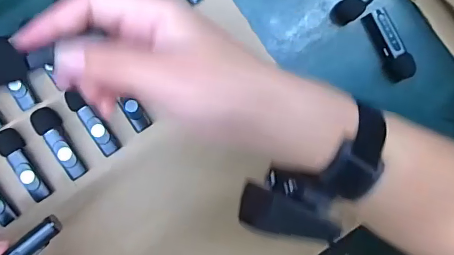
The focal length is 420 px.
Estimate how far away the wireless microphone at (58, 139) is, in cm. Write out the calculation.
Edges: (37, 109), (84, 175)
Actual span parallel to the image plane ≈ 6.5 cm
Span in the image = √((84 - 37)² + (175 - 109)²) = 81 px
Depth = focal length · actual span / span in the image = 420 · 6.5 / 81 = 33.7 cm
